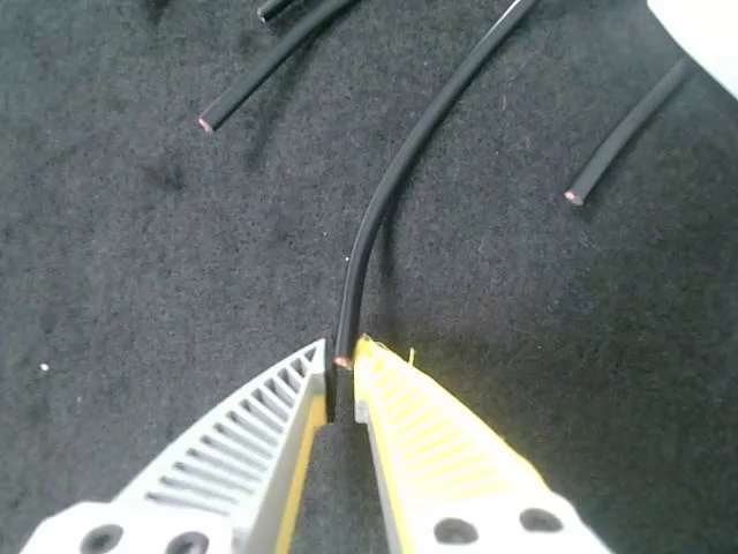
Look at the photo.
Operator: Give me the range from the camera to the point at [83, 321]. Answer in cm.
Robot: ~15.3 cm
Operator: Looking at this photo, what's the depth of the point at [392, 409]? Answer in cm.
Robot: ~10.4 cm
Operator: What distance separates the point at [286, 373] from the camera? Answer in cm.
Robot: ~11.4 cm
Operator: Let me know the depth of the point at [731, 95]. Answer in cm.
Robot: ~13.9 cm
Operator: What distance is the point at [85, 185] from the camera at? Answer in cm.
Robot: ~15.9 cm
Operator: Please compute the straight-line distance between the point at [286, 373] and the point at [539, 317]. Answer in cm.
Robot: ~6.7 cm
